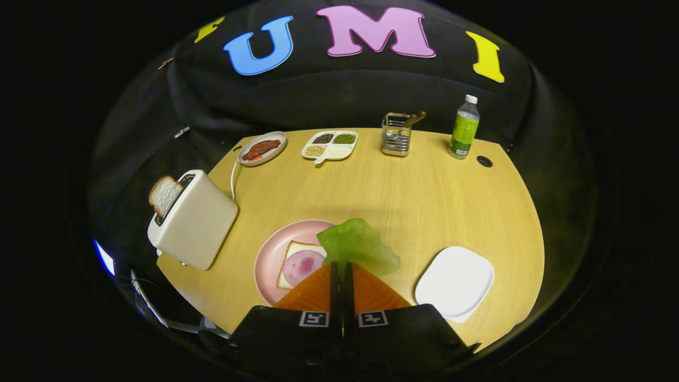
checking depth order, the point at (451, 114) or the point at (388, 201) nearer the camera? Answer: The point at (388, 201).
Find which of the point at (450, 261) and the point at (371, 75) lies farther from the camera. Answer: The point at (371, 75).
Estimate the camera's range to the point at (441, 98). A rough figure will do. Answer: 0.44 metres.
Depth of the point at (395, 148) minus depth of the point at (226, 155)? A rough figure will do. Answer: -0.23 metres.
